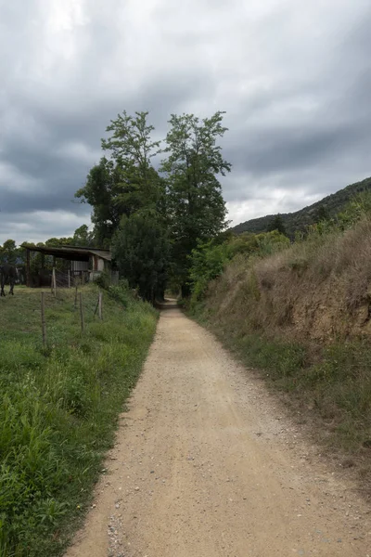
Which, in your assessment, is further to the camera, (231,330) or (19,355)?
(231,330)

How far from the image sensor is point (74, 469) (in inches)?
160

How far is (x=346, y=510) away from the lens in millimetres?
3279

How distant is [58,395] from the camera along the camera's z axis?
5.59 meters

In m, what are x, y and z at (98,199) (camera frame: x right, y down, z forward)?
(-10.67, -9.76, 43.38)

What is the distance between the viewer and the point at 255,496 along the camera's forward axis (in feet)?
11.7

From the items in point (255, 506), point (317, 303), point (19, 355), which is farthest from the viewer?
point (317, 303)

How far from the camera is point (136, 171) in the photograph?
134 feet

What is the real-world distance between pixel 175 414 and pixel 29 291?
1675 centimetres

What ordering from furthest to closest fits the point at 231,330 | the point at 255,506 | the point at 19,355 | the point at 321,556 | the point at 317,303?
1. the point at 231,330
2. the point at 317,303
3. the point at 19,355
4. the point at 255,506
5. the point at 321,556

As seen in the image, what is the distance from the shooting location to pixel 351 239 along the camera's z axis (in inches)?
303

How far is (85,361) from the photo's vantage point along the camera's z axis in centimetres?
769

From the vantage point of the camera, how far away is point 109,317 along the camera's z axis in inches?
617

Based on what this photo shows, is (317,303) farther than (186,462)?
Yes

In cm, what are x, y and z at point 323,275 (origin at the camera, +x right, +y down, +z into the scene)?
(333, -8, 852)

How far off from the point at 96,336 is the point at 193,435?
6548mm

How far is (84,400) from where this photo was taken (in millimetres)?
5859

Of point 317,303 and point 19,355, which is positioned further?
point 317,303

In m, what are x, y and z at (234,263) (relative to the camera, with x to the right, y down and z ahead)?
(2.87, -0.90, 20.78)

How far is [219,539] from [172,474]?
1.20 metres

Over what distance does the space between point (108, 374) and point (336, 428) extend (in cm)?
502

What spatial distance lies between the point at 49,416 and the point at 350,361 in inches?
190

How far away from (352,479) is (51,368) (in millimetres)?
5197
